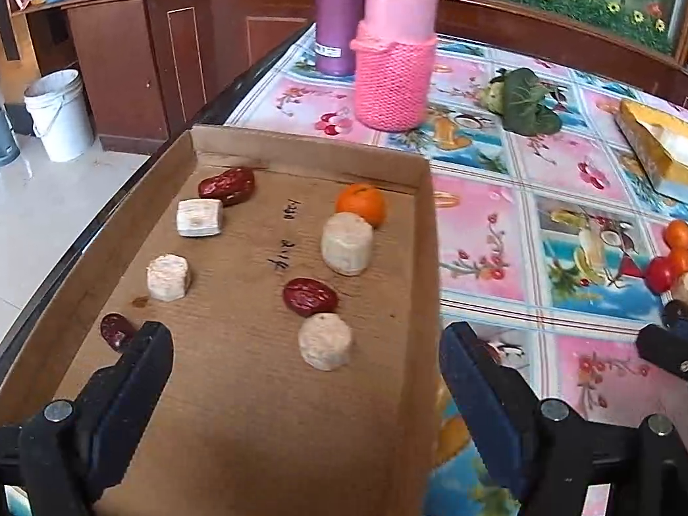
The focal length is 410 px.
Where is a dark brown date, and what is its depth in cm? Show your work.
Position in the image: (307, 297)
Opposite edges: (282, 297), (338, 297)
Span in the image = 338 − 282 = 56 px
True span ≈ 3.2 cm
Depth = focal length × true span / span in the image = 410 × 3.2 / 56 = 23.4 cm
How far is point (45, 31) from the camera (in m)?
1.546
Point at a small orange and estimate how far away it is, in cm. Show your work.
Position in the image: (361, 199)
Opposite edges: (340, 193), (385, 211)
Span in the image = √((385 − 340)² + (211 − 193)²) = 48 px
True span ≈ 3.4 cm
Depth = focal length × true span / span in the image = 410 × 3.4 / 48 = 29.0 cm
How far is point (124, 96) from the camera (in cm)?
150.9
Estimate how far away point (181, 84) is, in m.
1.497
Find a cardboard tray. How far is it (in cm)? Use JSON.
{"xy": [277, 478], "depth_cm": 16.8}
